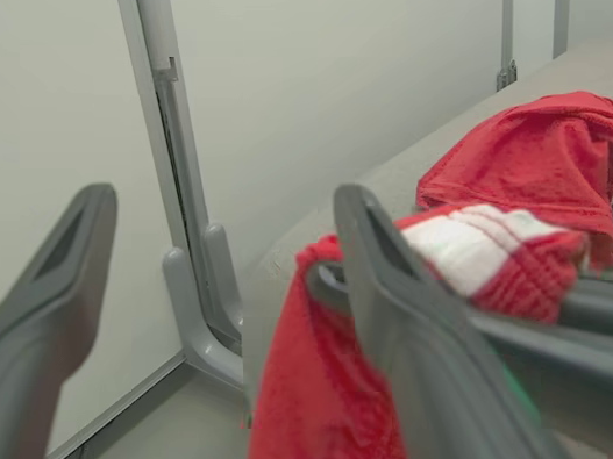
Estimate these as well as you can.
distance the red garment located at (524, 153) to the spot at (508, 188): 2.9 cm
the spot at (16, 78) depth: 56.3 cm
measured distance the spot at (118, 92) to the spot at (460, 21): 92.5 cm
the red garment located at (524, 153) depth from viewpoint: 44.0 cm
